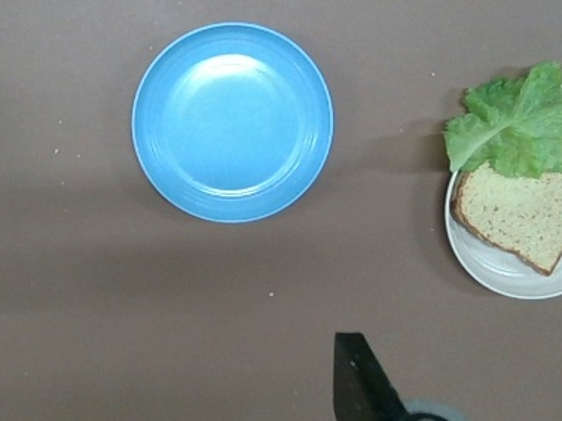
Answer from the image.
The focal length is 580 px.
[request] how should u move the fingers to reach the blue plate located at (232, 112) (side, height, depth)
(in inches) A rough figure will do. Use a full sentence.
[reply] For the tool tip to get to the blue plate, move it 2 inches to the right, 2 inches up and 17 inches forward.
